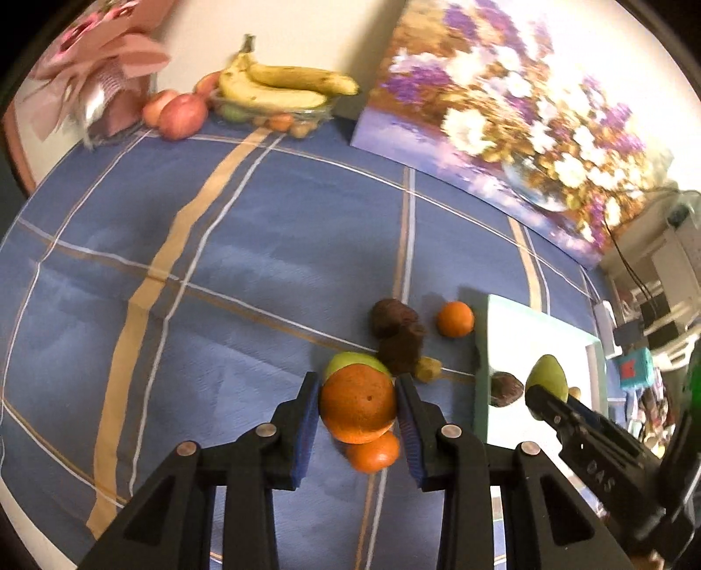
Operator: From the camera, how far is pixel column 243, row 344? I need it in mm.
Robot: Approximately 200 mm
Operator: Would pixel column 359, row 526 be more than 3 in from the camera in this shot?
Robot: Yes
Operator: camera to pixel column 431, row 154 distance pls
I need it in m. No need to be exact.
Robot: Approximately 0.35 m
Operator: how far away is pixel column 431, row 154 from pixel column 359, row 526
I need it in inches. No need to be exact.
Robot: Approximately 18 in
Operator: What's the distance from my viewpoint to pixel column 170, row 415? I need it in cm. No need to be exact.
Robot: Approximately 16 cm
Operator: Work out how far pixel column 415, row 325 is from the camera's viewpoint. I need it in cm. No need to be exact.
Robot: Approximately 19 cm
